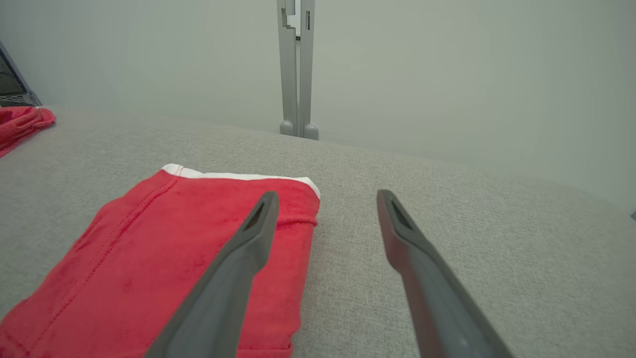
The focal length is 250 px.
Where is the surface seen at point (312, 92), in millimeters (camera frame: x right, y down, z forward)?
(-15, -216, 619)

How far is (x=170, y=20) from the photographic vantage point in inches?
22.98

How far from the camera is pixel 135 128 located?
1.204ft

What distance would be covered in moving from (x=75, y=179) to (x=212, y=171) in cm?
15.2

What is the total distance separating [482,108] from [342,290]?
1.823 feet

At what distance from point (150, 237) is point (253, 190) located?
7.4cm

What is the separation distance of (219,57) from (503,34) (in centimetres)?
62.5

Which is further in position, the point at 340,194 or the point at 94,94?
the point at 94,94

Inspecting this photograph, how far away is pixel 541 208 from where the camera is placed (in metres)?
0.29

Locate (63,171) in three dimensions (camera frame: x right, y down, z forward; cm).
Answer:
(-30.2, -0.8, 27.9)

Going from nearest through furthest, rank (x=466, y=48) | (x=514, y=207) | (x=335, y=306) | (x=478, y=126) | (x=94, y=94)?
(x=335, y=306) → (x=514, y=207) → (x=466, y=48) → (x=478, y=126) → (x=94, y=94)

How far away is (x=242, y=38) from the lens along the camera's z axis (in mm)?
575

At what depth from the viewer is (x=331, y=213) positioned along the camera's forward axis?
0.25 metres

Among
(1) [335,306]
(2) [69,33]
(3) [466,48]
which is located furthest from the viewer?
(2) [69,33]

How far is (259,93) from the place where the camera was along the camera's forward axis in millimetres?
650

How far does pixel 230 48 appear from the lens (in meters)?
0.59

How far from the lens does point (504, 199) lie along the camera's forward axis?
0.29 metres

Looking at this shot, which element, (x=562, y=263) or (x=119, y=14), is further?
(x=119, y=14)

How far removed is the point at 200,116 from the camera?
736 millimetres

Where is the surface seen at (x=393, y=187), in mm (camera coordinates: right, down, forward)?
(89, 11, 293)

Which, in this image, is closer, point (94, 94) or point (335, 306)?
point (335, 306)

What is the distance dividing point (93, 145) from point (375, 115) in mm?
546

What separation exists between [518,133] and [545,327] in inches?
20.74
